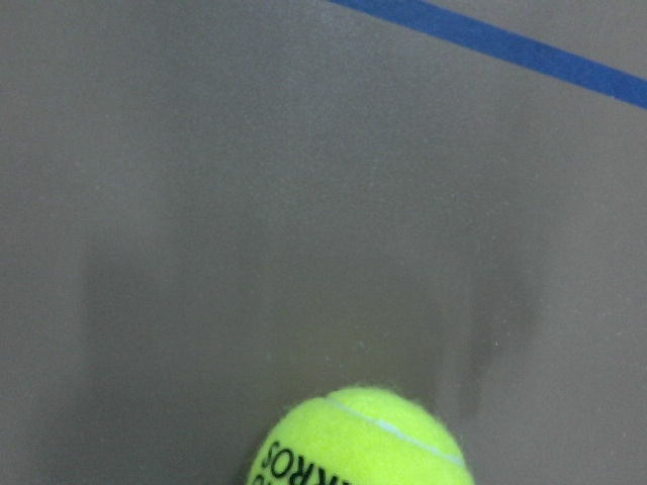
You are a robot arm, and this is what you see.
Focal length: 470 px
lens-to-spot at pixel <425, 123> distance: 17 cm
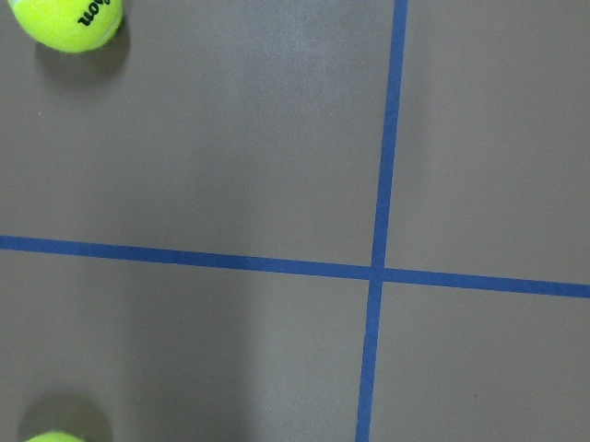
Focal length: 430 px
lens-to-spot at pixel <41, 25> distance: 26 cm
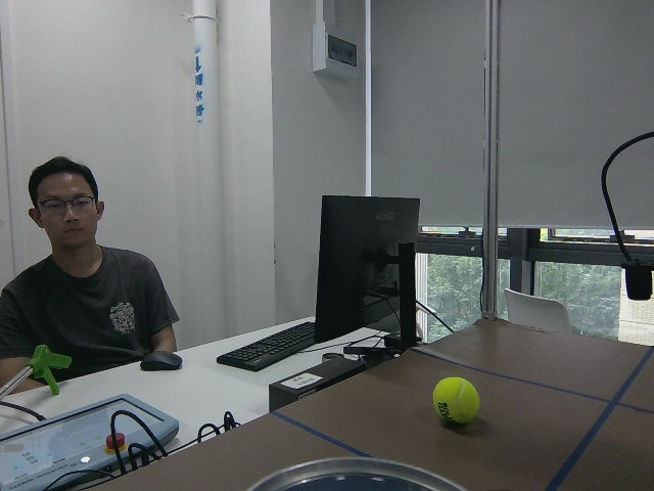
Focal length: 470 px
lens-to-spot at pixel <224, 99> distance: 251 cm
